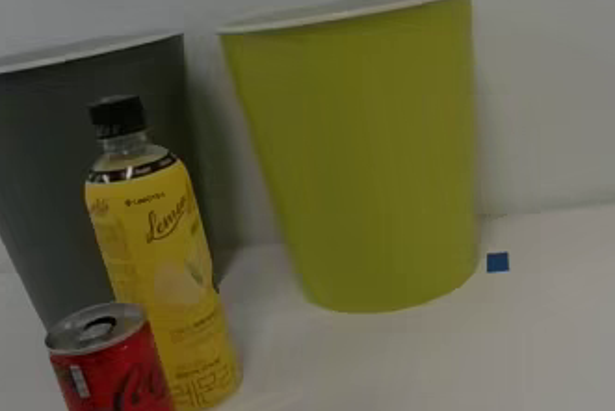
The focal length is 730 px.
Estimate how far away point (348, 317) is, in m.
0.577
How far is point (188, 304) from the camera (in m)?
0.458
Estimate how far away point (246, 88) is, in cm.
52.5
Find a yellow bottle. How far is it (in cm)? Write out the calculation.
Position in the image: (160, 276)
Endpoints: (109, 98), (203, 410)
Size in pixels = √((203 − 109)² + (410 − 98)²) = 326 px
Actual size ≈ 20.9 cm
Depth = focal length × actual size ÷ size in pixels = 730 × 20.9 ÷ 326 = 46.8 cm
